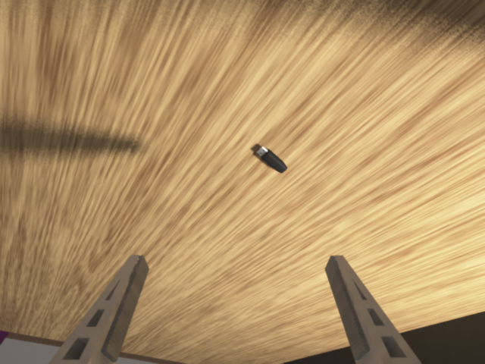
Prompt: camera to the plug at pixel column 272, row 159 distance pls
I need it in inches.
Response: 7.7 in

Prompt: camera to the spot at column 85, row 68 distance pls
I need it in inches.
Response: 6.2 in

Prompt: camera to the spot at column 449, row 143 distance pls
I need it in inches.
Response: 7.6 in

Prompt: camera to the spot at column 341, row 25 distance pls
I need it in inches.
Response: 5.5 in

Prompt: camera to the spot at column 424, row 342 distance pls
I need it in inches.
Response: 18.3 in

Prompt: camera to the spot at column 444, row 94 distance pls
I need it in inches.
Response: 6.5 in

